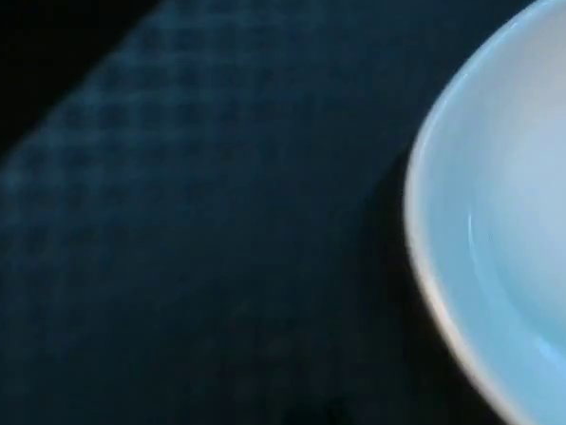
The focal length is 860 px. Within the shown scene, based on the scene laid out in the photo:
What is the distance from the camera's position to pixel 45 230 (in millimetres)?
227

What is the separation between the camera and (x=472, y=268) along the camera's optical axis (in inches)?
9.27

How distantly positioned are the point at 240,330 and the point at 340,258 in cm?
3.6

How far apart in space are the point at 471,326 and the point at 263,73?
0.302ft

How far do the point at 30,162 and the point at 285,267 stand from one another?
0.248ft

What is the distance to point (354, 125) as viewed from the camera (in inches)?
10.01

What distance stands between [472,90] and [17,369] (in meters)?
0.141

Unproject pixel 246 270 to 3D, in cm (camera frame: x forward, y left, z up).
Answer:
(23.9, 1.0, -1.6)

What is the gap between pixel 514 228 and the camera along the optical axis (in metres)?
0.253

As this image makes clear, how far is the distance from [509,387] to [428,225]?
0.046 meters

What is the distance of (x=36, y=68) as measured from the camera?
0.233m

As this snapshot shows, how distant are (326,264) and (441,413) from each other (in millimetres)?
53

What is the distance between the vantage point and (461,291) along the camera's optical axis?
22.8 cm

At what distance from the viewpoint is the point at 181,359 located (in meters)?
0.229

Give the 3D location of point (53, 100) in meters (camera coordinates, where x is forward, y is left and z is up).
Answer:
(0.233, 0.063, 0.031)

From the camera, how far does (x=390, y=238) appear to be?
0.819 feet

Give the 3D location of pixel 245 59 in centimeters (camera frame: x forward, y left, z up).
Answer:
(24.9, 1.1, 4.4)

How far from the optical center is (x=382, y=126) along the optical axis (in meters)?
0.256
